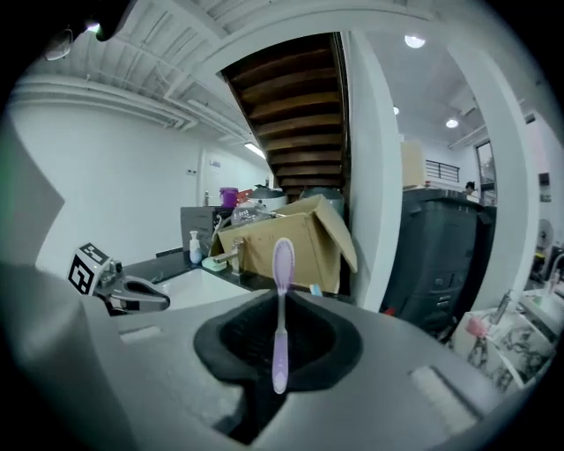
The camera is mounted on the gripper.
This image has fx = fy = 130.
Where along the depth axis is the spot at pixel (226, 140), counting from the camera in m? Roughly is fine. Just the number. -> 2.6
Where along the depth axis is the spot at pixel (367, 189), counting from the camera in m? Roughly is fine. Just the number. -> 0.9
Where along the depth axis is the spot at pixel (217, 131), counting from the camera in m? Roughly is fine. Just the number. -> 2.3
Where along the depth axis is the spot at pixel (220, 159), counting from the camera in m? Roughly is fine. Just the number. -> 2.7
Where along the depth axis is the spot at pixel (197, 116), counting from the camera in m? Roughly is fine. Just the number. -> 1.6
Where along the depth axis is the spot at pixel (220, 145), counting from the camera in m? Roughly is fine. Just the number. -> 2.6
